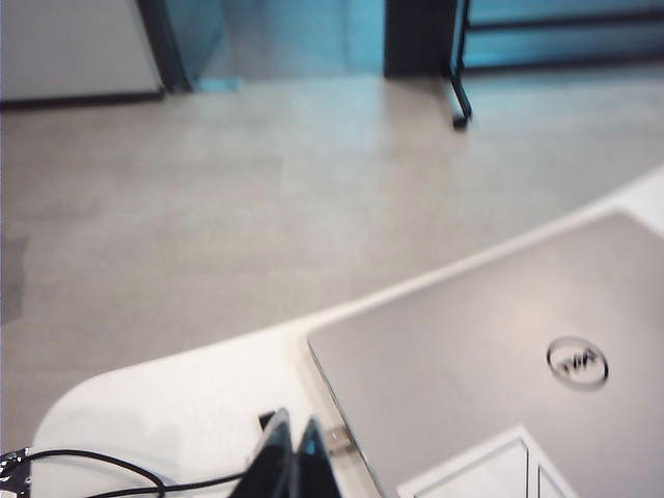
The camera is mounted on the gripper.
Query: left or right for the silver Dell laptop at 508,379
Tell me briefly.
Result: Hmm, right.
Query: Measured only along the gripper's pointing direction, how far away from the fingertips is the silver Dell laptop at 508,379? Tell me briefly.
Result: 17.7 centimetres.
